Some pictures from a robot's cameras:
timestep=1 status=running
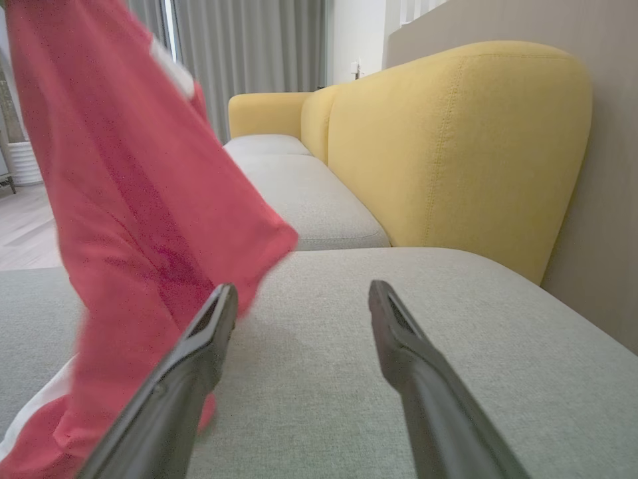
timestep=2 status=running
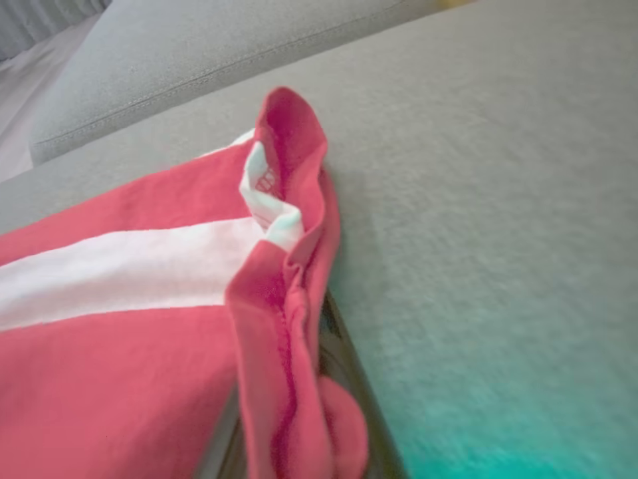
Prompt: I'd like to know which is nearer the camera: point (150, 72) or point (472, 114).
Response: point (472, 114)

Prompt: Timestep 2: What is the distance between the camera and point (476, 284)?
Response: 93 millimetres

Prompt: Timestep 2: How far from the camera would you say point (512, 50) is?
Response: 174 millimetres

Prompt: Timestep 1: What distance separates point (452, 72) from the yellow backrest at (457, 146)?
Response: 123 millimetres

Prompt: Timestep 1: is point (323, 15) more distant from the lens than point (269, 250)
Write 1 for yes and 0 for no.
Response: 1

